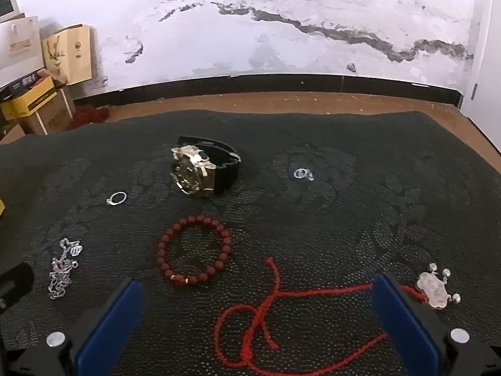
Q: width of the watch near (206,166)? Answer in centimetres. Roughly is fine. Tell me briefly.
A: The real-world width of the watch near (206,166) is close to 6 centimeters.
